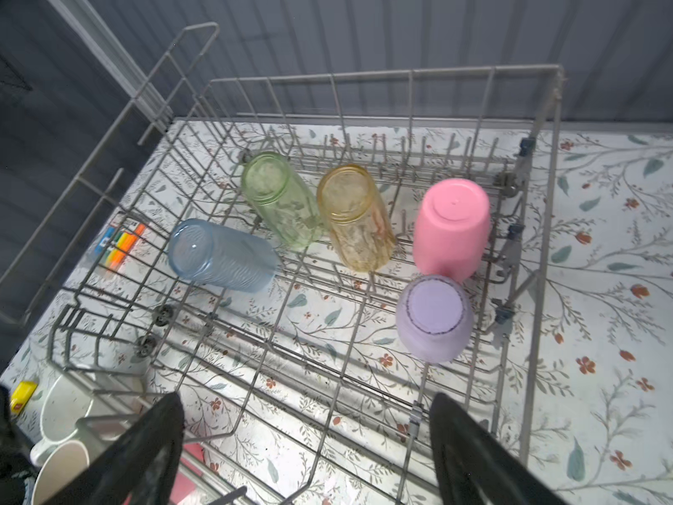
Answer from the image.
Relative to the gripper's fingertips, the more distant of the lilac cup at pixel x=434, y=311 and the pink cup at pixel x=451, y=232 is the pink cup.
For the blue tumbler to line up with the gripper, a person would need to move it in this view to the right.
